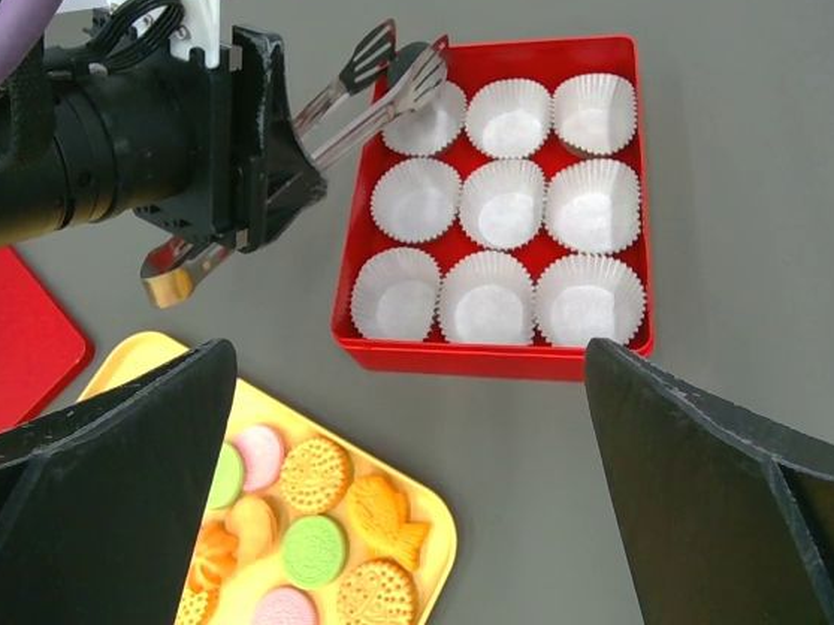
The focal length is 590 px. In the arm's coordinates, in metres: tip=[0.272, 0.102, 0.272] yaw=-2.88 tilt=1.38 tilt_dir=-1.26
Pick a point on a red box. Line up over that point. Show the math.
Red box: at (544, 60)
Going straight down, the gripper lands at: (497, 494)
Gap right in the picture: about 0.061 m
Gap up in the picture: about 0.319 m
Picture right, in the arm's axes = (cos(yaw), sin(yaw)) = (cos(-2.88), sin(-2.88)) = (-0.966, -0.259)
Picture up, in the arm's axes = (-sin(yaw), cos(yaw)) = (0.259, -0.966)
Move = gap right * picture right + gap up * picture up = 0.061 * (-0.966, -0.259) + 0.319 * (0.259, -0.966) = (0.024, -0.324) m
New position = tip + move = (0.272, 0.102) + (0.024, -0.324) = (0.296, -0.222) m
Distance to move = sqrt(0.024^2 + (-0.324)^2) = 0.325 m
Lined up already (within 0.02 m)? 0.325 >= 0.02, so no
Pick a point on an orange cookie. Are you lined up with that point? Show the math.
Orange cookie: at (314, 474)
Going straight down, the gripper lands at: (497, 494)
Gap right in the picture: about -0.118 m
Gap up in the picture: about 0.013 m
Picture right, in the arm's axes = (cos(yaw), sin(yaw)) = (cos(-2.88), sin(-2.88)) = (-0.966, -0.259)
Picture up, in the arm's axes = (-sin(yaw), cos(yaw)) = (0.259, -0.966)
Move = gap right * picture right + gap up * picture up = -0.118 * (-0.966, -0.259) + 0.013 * (0.259, -0.966) = (0.117, 0.018) m
New position = tip + move = (0.272, 0.102) + (0.117, 0.018) = (0.389, 0.120) m
Distance to move = sqrt(0.117^2 + 0.018^2) = 0.118 m
Lined up (within 0.02 m)? 0.118 >= 0.02, so no
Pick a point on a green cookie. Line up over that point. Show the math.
Green cookie: at (314, 542)
Going straight down, the gripper lands at: (497, 494)
Gap right in the picture: about -0.117 m
Gap up in the picture: about -0.028 m
Picture right, in the arm's axes = (cos(yaw), sin(yaw)) = (cos(-2.88), sin(-2.88)) = (-0.966, -0.259)
Picture up, in the arm's axes = (-sin(yaw), cos(yaw)) = (0.259, -0.966)
Move = gap right * picture right + gap up * picture up = -0.117 * (-0.966, -0.259) + (-0.028) * (0.259, -0.966) = (0.106, 0.057) m
New position = tip + move = (0.272, 0.102) + (0.106, 0.057) = (0.378, 0.159) m
Distance to move = sqrt(0.106^2 + 0.057^2) = 0.120 m
Lined up already (within 0.02 m)? 0.120 >= 0.02, so no
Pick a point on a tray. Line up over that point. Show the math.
Tray: at (142, 352)
Going straight down, the gripper lands at: (497, 494)
Gap right in the picture: about -0.275 m
Gap up in the picture: about 0.112 m
Picture right, in the arm's axes = (cos(yaw), sin(yaw)) = (cos(-2.88), sin(-2.88)) = (-0.966, -0.259)
Picture up, in the arm's axes = (-sin(yaw), cos(yaw)) = (0.259, -0.966)
Move = gap right * picture right + gap up * picture up = -0.275 * (-0.966, -0.259) + 0.112 * (0.259, -0.966) = (0.295, -0.037) m
New position = tip + move = (0.272, 0.102) + (0.295, -0.037) = (0.567, 0.065) m
Distance to move = sqrt(0.295^2 + (-0.037)^2) = 0.297 m
Lined up already (within 0.02 m)? 0.297 >= 0.02, so no
